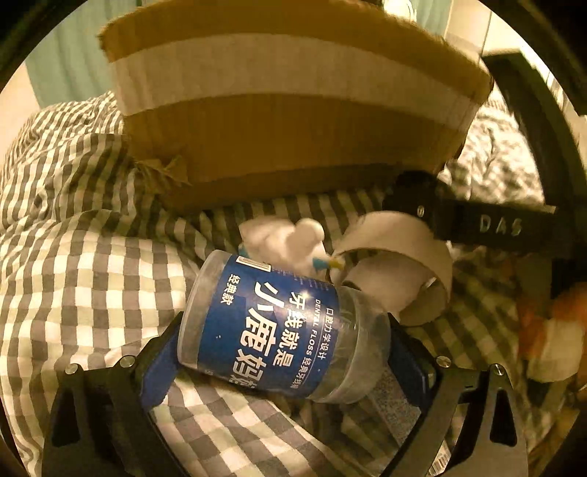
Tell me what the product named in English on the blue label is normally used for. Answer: Dental floss is normally used for cleaning between the teeth.
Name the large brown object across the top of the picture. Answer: It is a cardboard box.
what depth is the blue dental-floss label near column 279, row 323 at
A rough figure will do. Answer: 8 centimetres.
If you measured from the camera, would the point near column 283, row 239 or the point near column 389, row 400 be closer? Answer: The point near column 389, row 400.
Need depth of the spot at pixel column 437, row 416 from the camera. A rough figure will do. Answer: 4 centimetres.
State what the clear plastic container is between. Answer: The clear plastic container is between the two black gripper jaws.
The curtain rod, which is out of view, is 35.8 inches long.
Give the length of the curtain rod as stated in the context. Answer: 35.8 inches
